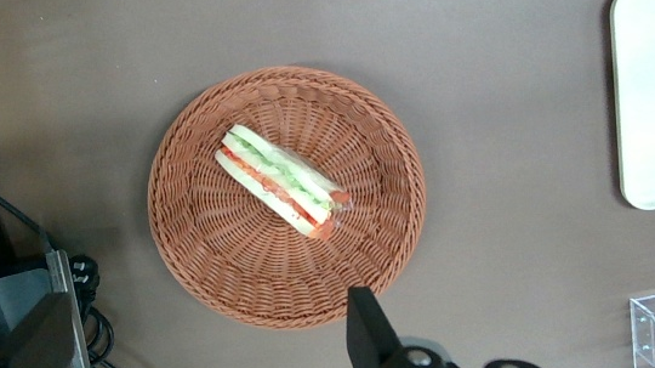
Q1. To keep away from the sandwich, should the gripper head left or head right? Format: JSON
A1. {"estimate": "left"}

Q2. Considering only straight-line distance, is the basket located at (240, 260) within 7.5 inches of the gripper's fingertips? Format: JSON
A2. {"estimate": false}

